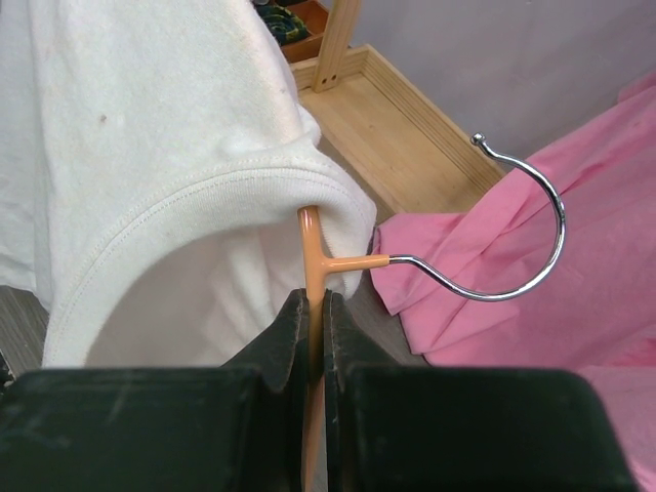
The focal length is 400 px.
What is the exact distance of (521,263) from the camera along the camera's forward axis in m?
0.452

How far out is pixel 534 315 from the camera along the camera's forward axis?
1.502 ft

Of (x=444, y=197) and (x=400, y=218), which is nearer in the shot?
(x=400, y=218)

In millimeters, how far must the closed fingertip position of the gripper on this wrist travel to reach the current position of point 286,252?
20

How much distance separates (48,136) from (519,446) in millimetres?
194

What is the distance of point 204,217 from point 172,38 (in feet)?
0.218

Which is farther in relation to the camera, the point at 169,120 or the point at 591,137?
the point at 591,137

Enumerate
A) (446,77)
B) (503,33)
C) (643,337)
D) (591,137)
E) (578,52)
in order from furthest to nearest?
(446,77) > (503,33) > (578,52) > (591,137) > (643,337)

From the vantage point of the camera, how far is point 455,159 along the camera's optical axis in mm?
687

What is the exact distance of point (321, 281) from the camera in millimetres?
132

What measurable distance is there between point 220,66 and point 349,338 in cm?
10.1

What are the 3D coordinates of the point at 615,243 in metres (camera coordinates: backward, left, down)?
(-0.377, -0.277, -0.007)

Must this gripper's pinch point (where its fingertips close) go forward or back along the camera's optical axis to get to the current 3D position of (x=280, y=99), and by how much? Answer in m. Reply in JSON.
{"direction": "back", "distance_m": 0.020}

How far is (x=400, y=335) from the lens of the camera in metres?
0.503

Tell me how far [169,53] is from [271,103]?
0.047m

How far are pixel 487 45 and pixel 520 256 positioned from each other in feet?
1.212

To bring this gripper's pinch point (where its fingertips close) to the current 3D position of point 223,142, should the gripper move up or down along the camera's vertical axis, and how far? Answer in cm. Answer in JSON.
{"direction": "up", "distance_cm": 5.4}

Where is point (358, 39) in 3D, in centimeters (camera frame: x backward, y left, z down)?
(-80.6, -7.2, -42.5)

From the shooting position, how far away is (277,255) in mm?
153

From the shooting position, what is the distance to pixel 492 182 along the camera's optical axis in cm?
65.7

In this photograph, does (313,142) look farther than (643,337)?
No

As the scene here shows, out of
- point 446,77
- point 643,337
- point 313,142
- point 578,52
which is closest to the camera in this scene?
point 313,142

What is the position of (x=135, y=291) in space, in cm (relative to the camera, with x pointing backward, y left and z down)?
(-15.9, 7.4, 1.6)

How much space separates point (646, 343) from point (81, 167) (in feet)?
1.337

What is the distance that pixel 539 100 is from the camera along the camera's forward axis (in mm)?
612

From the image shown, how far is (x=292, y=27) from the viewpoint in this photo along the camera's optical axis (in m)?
0.697

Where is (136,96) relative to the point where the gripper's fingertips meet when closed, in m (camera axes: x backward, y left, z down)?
(-0.001, 0.068, -0.076)
